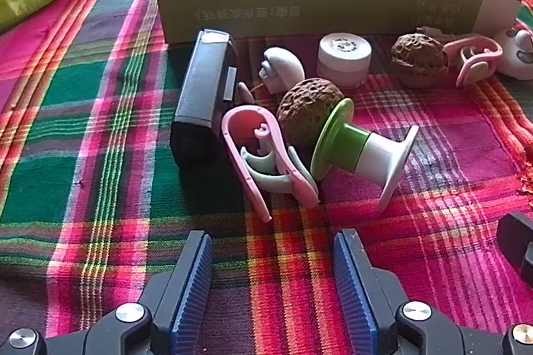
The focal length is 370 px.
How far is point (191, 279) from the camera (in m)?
0.093
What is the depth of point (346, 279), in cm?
9.8
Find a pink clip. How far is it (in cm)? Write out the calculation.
Location: (251, 127)
Edge pixels: (237, 176), (292, 147)
Size in pixels = √((292 - 237)² + (176 - 147)²) = 62 px
True size ≈ 2.3 cm
Depth = focal length · true size / size in pixels = 370 · 2.3 / 62 = 13.7 cm
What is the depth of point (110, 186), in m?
0.146
